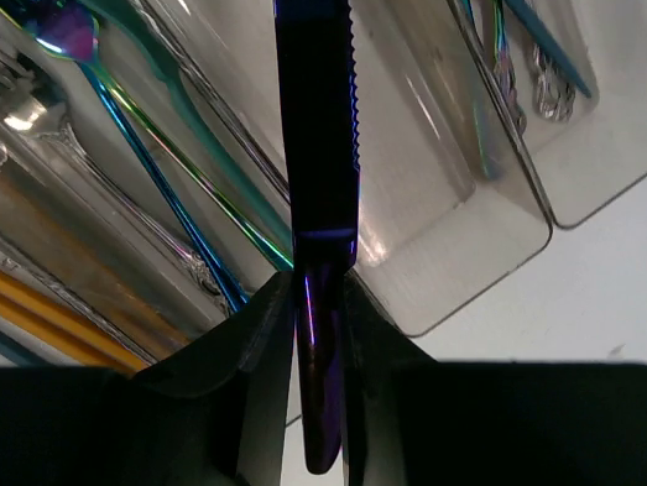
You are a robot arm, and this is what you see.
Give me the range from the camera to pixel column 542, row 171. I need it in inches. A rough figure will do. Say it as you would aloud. Ten inches.
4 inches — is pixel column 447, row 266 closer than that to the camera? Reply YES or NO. NO.
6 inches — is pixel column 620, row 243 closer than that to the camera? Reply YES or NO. NO.
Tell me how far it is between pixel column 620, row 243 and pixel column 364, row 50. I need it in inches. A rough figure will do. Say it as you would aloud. Eight inches.
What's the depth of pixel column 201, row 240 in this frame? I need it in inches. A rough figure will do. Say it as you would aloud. Nine inches.
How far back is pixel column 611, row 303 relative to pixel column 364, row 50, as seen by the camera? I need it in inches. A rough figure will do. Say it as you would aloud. Four inches.
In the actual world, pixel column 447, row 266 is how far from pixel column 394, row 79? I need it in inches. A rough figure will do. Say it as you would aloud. Four inches.
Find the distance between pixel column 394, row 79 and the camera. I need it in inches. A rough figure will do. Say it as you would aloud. Eight inches.
